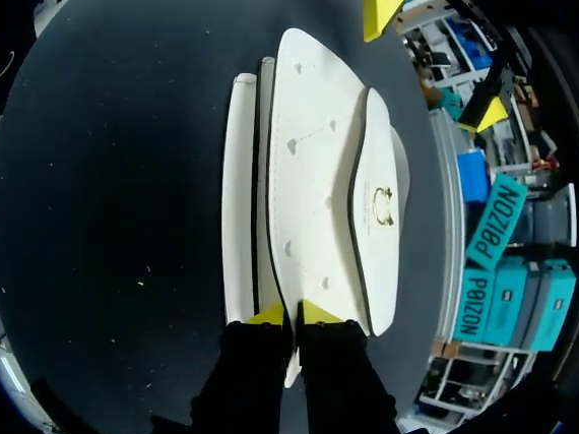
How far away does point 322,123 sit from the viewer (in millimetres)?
113

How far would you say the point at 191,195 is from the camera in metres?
0.120

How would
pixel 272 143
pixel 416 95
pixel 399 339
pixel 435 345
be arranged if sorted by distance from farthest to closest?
pixel 435 345 > pixel 416 95 > pixel 399 339 > pixel 272 143

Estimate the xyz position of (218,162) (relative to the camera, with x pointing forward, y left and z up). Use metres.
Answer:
(0.131, 0.046, 0.035)

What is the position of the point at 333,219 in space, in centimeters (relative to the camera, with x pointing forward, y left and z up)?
(12.3, -2.6, -0.1)

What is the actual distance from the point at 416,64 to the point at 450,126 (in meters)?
1.236

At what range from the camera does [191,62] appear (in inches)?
4.56

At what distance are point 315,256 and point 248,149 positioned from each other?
8.3cm

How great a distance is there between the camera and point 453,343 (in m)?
0.632

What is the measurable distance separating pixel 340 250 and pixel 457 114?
2.275m

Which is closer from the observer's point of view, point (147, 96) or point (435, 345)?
point (147, 96)

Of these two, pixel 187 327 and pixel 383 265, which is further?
pixel 383 265

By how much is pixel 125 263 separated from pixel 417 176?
0.388m

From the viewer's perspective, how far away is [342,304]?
0.427 ft

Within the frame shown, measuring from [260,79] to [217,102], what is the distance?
0.043 metres

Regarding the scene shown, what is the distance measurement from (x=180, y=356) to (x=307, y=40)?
0.221 m

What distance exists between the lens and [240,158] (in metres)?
0.140

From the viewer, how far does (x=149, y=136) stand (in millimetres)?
104

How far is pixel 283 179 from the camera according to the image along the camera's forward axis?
0.314ft

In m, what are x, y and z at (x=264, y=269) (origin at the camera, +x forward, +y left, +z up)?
(0.131, 0.016, -0.033)

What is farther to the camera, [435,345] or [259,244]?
[435,345]

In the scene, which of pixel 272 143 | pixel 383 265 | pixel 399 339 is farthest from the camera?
pixel 399 339

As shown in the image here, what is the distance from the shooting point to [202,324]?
0.387 feet
